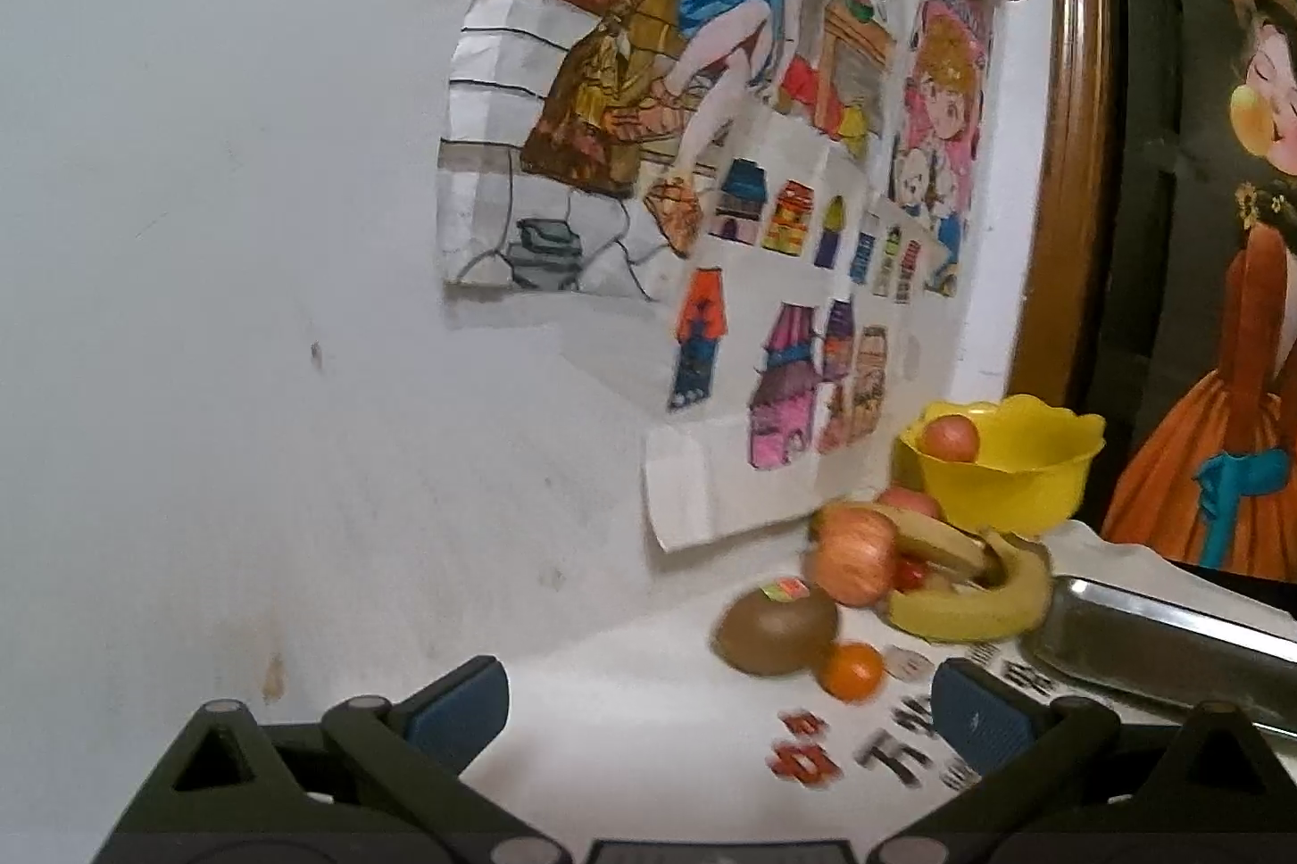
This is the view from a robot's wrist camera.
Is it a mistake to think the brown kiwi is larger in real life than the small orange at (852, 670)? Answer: no
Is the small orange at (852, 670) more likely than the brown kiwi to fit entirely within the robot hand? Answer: yes
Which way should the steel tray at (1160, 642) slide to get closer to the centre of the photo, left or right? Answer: left
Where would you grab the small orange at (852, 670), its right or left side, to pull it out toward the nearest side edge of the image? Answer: right
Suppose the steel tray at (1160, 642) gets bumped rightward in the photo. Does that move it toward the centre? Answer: no
